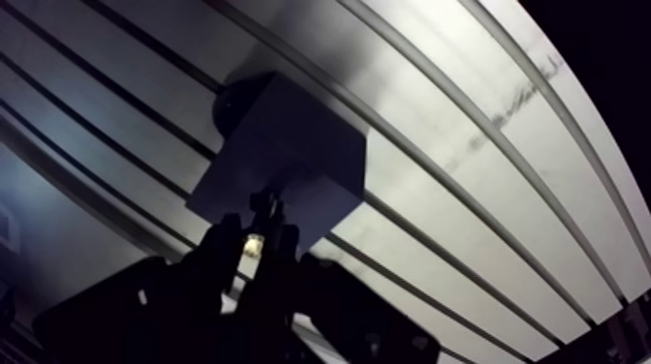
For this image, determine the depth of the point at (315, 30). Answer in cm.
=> 21.1
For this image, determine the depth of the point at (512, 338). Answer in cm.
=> 36.8
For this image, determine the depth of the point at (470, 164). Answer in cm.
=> 25.0
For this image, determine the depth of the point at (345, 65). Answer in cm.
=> 22.2
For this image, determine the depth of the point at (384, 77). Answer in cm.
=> 22.3
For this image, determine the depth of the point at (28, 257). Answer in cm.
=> 37.7
